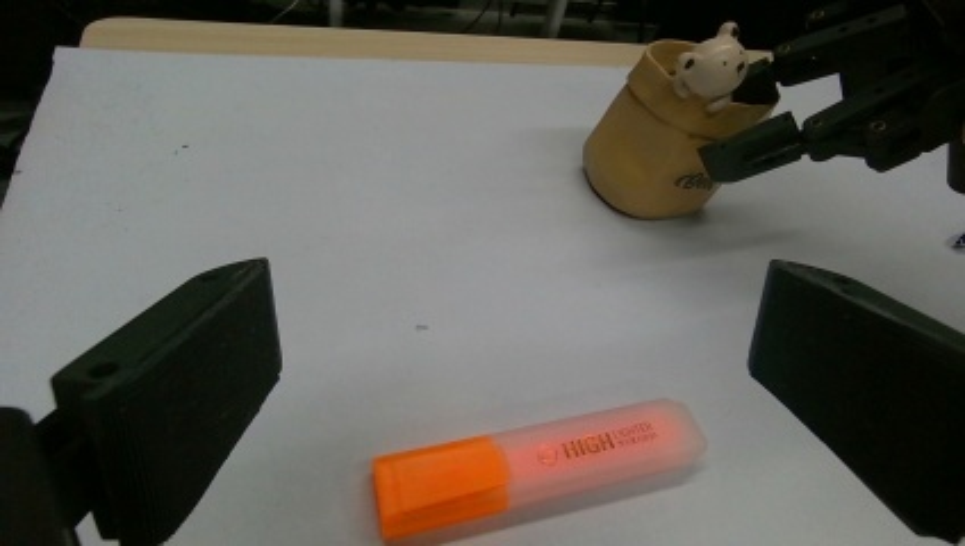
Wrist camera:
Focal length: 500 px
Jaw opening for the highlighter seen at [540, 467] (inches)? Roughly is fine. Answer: 1 in, roughly.
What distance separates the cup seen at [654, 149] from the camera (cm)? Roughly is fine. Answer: Somewhere near 26 cm.
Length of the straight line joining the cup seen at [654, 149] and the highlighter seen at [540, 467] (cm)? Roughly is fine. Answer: About 18 cm, straight-line.
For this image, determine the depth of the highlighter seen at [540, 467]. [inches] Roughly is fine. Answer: 7 in from the camera.
